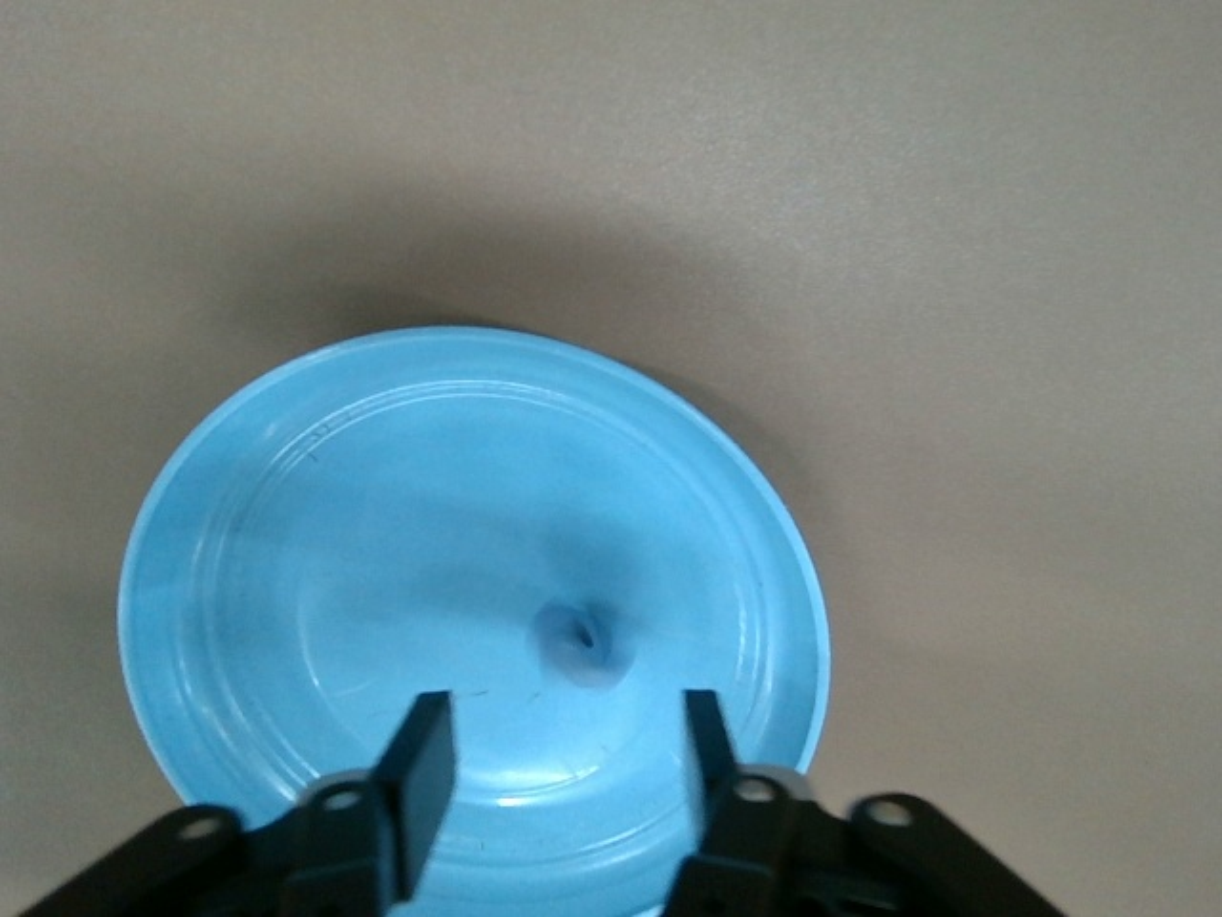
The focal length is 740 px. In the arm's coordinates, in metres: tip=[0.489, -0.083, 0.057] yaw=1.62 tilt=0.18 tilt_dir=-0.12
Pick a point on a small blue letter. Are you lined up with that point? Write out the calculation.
Small blue letter: pixel (581, 640)
Going straight down, the gripper lands at: (582, 608)
Gap right in the picture: about -0.001 m
Gap up in the picture: about -0.011 m
Picture right, in the arm's axes = (cos(yaw), sin(yaw)) = (cos(1.62), sin(1.62)) = (-0.049, 0.999)
Picture up, in the arm's axes = (-sin(yaw), cos(yaw)) = (-0.999, -0.049)
Move = gap right * picture right + gap up * picture up = -0.001 * (-0.049, 0.999) + (-0.011) * (-0.999, -0.049) = (0.011, 0.000) m
New position = tip + move = (0.489, -0.083) + (0.011, 0.000) = (0.500, -0.083) m
Length of the move = sqrt(0.011^2 + 0.000^2) = 0.011 m
Lined up (within 0.02 m)? 0.011 < 0.02, so yes
